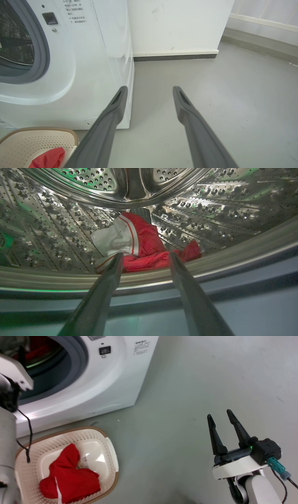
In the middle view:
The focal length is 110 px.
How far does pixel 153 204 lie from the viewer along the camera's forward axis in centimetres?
38.2

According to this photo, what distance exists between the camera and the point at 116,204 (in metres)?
0.358

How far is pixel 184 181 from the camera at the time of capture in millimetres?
331

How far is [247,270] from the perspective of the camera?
0.380 ft

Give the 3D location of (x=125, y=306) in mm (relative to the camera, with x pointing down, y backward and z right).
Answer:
(67, -136, -27)

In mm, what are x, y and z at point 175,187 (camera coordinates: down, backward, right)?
(-187, -346, 83)

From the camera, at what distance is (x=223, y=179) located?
265 millimetres

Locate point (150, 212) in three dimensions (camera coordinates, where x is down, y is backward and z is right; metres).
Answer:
(-0.120, -0.371, 0.010)

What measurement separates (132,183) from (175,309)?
1.128 ft

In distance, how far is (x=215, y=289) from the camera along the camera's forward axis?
12.8cm

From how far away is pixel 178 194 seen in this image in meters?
0.349

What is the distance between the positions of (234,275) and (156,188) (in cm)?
32.6

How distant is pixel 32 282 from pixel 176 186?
381mm

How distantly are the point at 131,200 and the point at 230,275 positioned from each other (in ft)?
1.146

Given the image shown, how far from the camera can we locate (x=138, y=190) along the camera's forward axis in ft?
1.174

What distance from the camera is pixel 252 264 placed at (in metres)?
0.114
